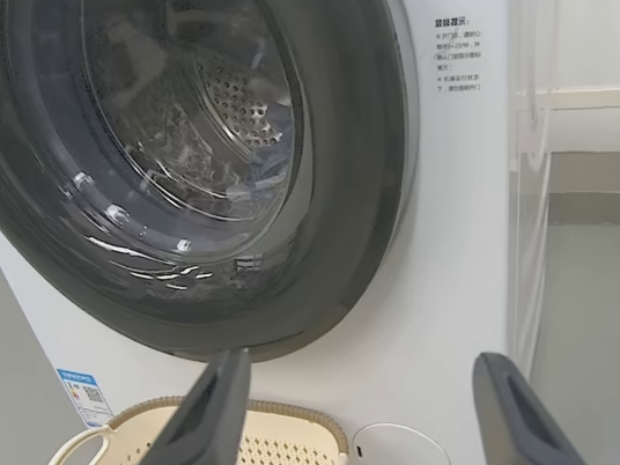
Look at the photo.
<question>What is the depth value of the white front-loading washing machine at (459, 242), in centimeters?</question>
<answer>Roughly 42.9 centimeters.</answer>
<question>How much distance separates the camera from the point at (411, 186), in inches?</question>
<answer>Roughly 16.7 inches.</answer>
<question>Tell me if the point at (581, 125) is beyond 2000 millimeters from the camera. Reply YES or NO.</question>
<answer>NO.</answer>
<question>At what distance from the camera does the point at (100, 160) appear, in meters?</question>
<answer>Roughly 0.606 meters.</answer>
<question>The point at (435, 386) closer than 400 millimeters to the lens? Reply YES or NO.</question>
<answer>NO.</answer>
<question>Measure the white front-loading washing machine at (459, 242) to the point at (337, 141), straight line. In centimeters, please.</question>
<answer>Roughly 12.4 centimeters.</answer>
